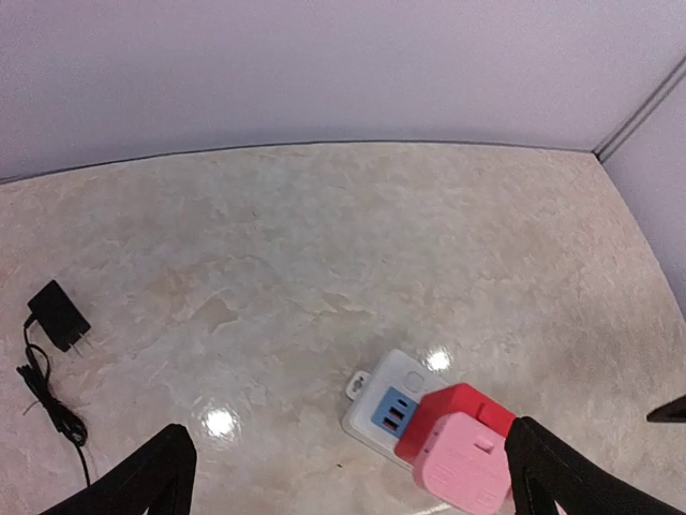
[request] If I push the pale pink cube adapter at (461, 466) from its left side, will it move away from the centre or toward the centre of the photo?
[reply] away from the centre
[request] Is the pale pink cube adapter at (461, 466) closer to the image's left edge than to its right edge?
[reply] no
